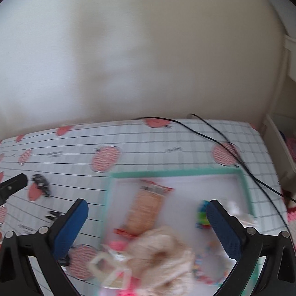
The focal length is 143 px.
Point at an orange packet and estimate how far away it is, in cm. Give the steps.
Location: (147, 204)
Opposite edges: (132, 203), (157, 215)
Apparent span = √((157 − 132)² + (215 − 203)²) = 28 px
Physical span ≈ 4.0 cm
Depth = focal length × physical span ÷ apparent span = 143 × 4.0 ÷ 28 = 20.4 cm
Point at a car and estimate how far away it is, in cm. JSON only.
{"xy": [41, 183], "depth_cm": 23.9}
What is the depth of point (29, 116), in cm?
45.8
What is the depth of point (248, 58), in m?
0.22
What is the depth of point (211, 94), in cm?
33.6
